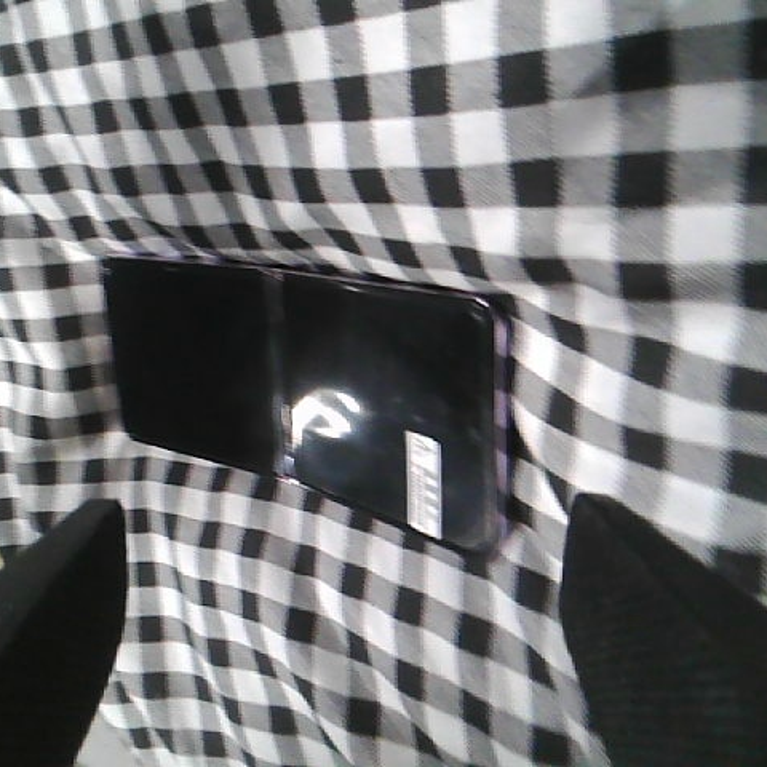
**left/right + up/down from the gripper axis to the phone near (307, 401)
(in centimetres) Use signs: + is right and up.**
(-1.0, -2.8)

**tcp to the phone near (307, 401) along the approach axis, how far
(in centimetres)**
12.2

